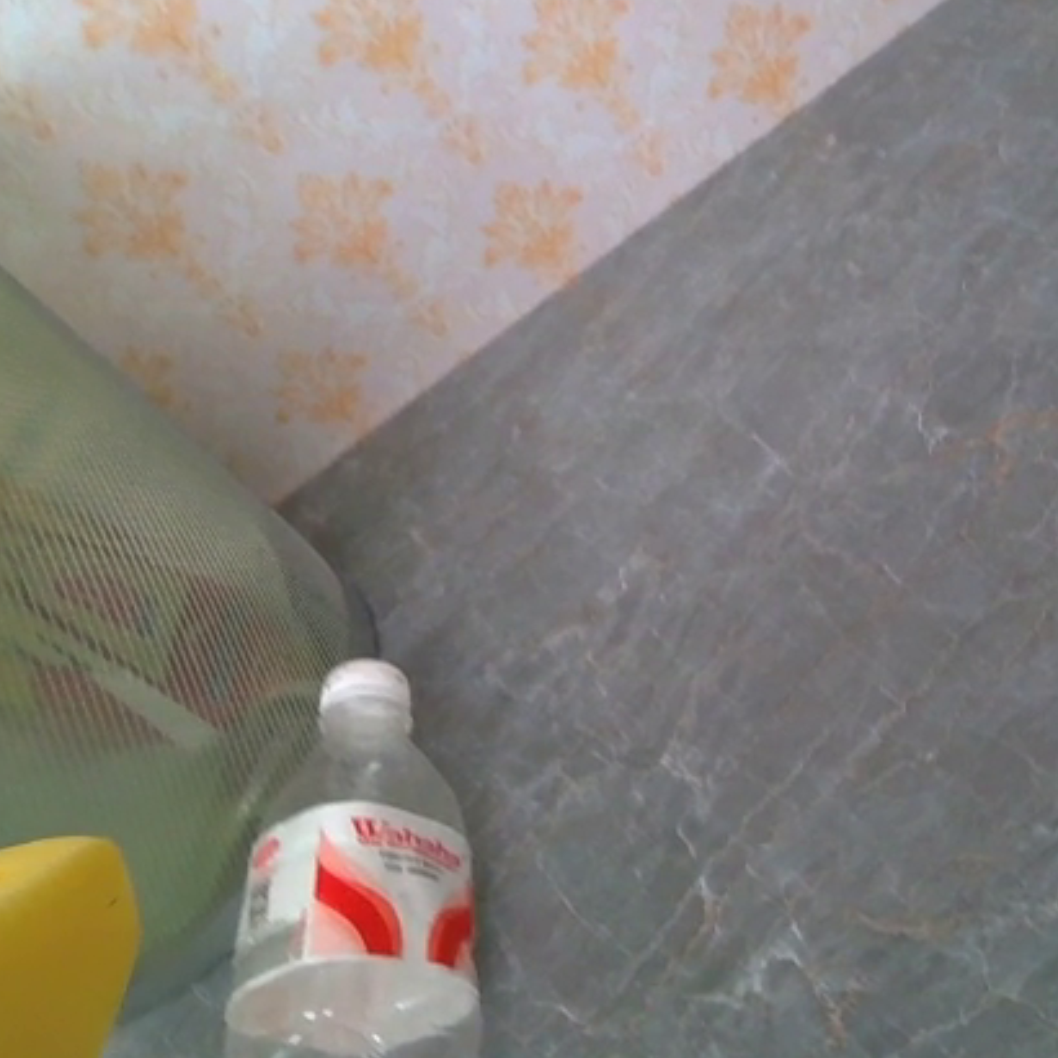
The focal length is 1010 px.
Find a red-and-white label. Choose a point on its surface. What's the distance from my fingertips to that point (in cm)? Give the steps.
Where the fingertips would meet: pixel (633, 887), depth ≈ 9.3 cm
Red-and-white label: pixel (365, 878), depth ≈ 28.7 cm
Ahead = object depth − fingertip depth = 28.7 − 9.3 = 19.4 cm
Right of the fingertips ≈ -7.6 cm
Down from the fingertips ≈ 7.1 cm
Total distance = √(ahead² + right² + down²) = √(19.4² + (-7.6)² + 7.1²) = 22.0 cm
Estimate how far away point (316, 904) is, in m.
0.28
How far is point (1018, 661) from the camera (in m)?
0.28
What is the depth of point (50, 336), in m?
0.35
